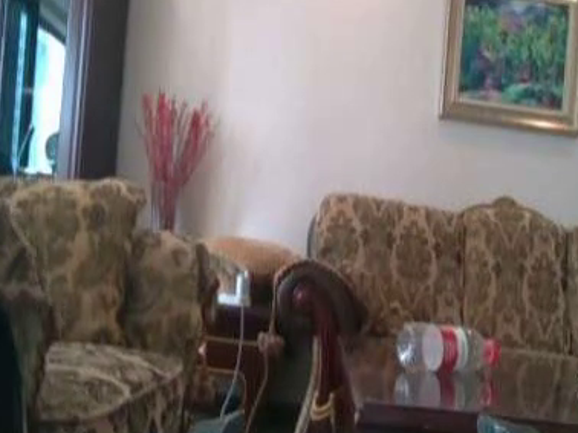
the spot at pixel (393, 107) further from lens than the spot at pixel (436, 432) yes
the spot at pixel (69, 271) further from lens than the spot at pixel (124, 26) no
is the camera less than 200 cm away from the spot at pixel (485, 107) no
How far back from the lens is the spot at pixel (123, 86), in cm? About 292 cm.
